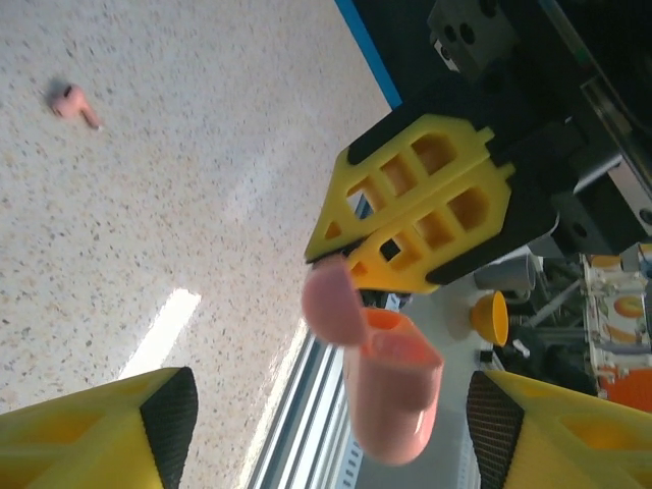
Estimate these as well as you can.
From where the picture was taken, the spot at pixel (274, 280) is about 40.1 cm away.
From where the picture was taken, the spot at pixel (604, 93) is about 10.0 cm away.
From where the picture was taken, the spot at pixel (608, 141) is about 9.9 cm away.
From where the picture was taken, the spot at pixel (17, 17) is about 24.9 cm away.
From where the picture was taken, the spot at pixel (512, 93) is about 10.3 cm away.
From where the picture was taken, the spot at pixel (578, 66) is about 9.8 cm away.
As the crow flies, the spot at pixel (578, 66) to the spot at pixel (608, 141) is 2.0 cm.
